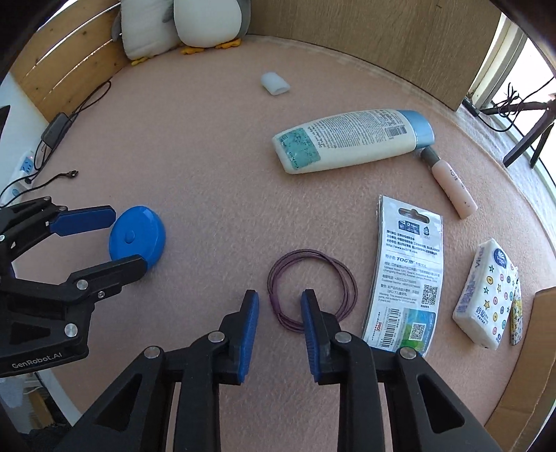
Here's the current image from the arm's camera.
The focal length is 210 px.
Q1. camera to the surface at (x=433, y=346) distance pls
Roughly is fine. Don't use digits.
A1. eleven centimetres

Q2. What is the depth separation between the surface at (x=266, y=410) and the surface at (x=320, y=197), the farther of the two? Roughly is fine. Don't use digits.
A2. four centimetres

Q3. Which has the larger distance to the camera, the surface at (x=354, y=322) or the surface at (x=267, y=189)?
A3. the surface at (x=267, y=189)

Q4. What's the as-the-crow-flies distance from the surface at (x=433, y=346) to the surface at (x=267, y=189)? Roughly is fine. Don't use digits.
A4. seventeen centimetres

